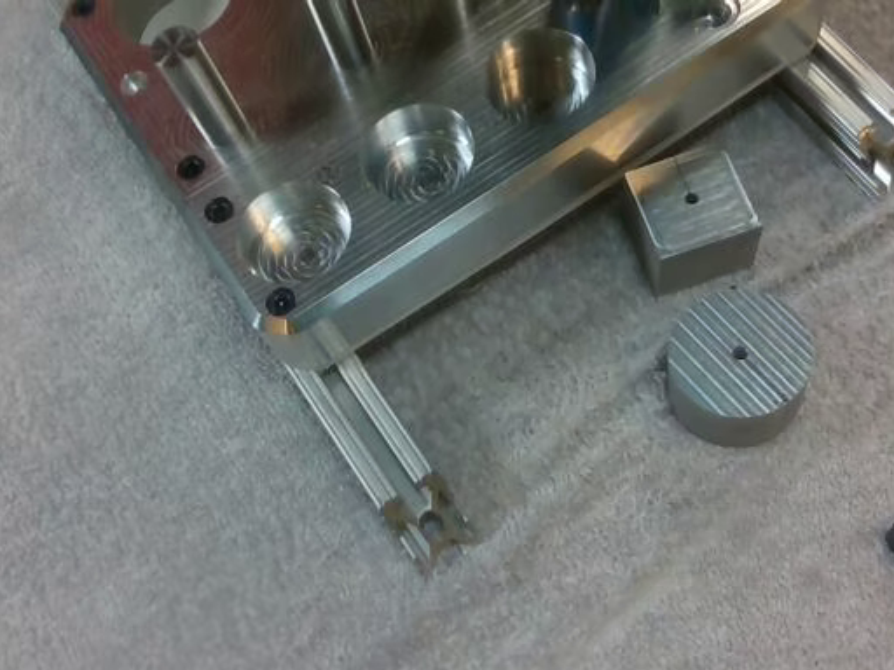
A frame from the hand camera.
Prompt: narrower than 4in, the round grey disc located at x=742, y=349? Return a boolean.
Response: True

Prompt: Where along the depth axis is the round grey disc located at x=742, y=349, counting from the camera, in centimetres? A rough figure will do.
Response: 37cm.

